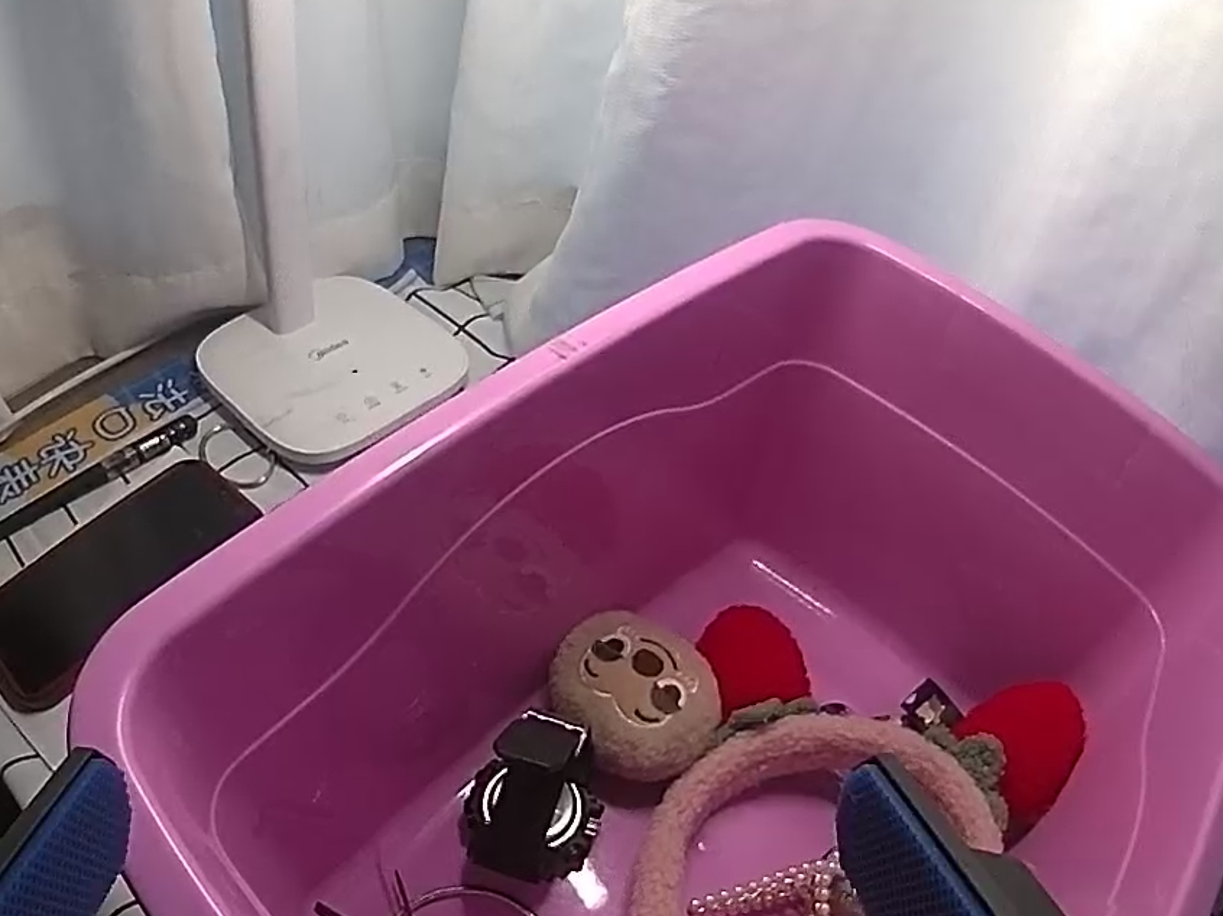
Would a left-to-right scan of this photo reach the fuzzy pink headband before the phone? no
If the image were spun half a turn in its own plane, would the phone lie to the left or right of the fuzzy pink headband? right
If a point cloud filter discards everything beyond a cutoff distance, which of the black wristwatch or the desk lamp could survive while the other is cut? the black wristwatch
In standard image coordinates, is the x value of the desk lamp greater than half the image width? no
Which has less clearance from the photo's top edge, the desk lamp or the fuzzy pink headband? the desk lamp
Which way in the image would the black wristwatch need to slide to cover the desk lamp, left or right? left
